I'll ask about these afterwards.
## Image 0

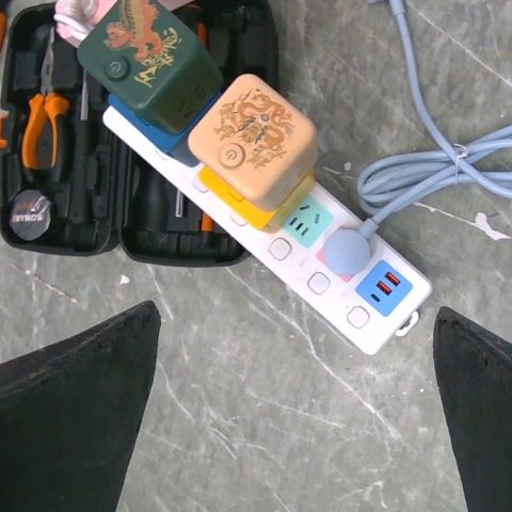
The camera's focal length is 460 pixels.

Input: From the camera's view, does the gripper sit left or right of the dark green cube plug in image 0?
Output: right
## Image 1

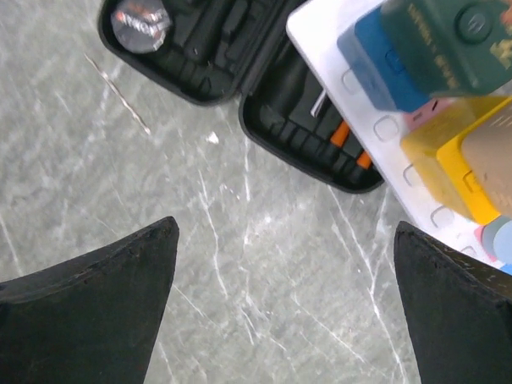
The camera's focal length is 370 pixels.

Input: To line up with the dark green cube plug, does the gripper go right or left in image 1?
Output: right
